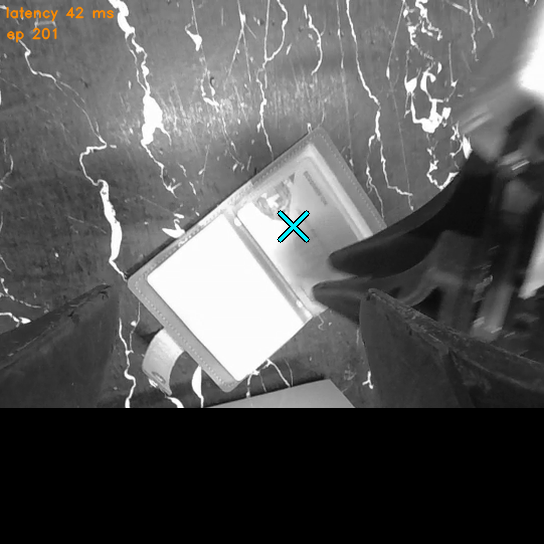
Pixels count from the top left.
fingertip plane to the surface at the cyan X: 11.2 centimeters
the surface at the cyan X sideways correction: Right 3.5 centimeters
